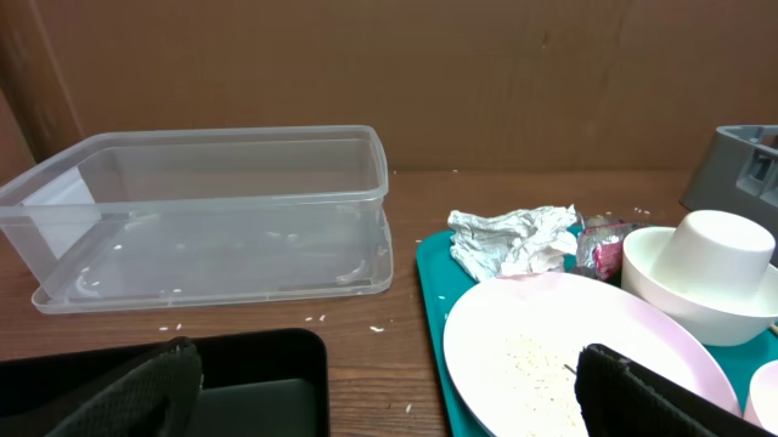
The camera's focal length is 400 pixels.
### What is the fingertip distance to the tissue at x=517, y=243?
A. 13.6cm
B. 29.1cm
B

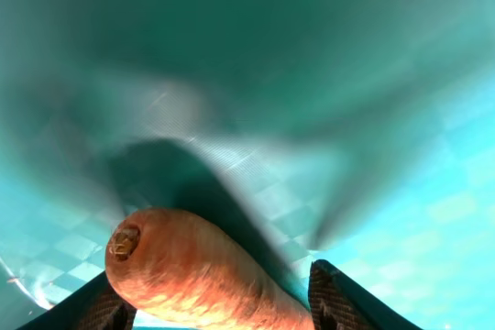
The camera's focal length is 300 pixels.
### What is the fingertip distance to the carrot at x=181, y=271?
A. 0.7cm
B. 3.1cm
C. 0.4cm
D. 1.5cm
B

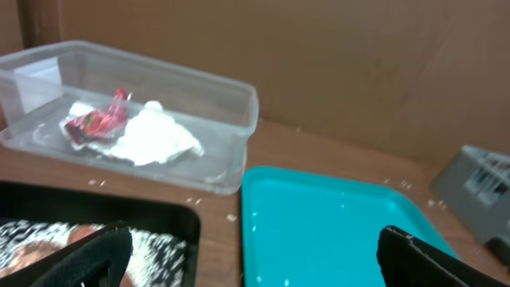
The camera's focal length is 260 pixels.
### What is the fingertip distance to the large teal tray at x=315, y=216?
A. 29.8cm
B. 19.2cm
A

